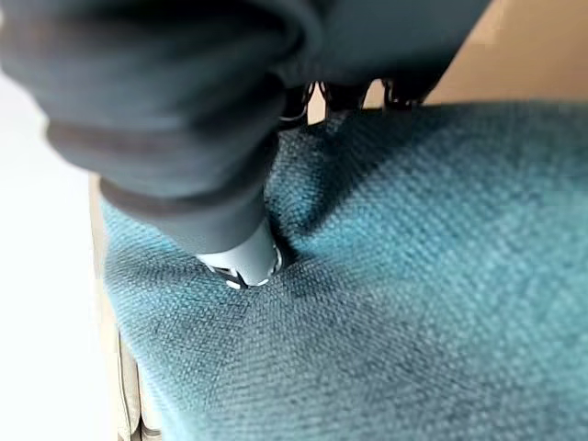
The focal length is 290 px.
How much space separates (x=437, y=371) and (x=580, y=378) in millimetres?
30

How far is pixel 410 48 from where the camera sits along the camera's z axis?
67mm

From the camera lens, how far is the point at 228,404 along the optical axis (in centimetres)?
10.0

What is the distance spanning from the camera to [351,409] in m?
0.086

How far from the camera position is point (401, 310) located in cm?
8.8

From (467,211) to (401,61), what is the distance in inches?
1.66

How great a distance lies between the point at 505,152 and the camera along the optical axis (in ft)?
0.234

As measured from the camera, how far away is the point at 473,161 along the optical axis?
7.4 cm

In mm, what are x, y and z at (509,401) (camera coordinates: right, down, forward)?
(56, 41, 71)

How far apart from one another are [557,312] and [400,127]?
62 mm

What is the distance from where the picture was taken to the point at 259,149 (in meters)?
0.062

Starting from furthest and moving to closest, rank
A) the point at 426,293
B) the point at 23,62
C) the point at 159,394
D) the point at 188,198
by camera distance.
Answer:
1. the point at 159,394
2. the point at 426,293
3. the point at 188,198
4. the point at 23,62

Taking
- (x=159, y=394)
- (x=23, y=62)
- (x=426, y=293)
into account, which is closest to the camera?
(x=23, y=62)

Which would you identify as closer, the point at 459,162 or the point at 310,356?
the point at 459,162

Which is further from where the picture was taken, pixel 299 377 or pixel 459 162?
pixel 299 377

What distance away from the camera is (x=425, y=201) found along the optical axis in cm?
8.0

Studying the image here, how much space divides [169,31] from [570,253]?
0.315ft

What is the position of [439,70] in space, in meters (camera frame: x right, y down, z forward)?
(0.041, -0.043, 0.075)

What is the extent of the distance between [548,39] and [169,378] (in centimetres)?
23.3

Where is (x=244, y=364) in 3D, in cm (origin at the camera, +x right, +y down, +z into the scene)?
(-1.3, 4.6, 10.3)

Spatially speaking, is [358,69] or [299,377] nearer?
[358,69]

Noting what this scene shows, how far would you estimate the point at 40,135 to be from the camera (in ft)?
1.707

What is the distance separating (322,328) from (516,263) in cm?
5.8
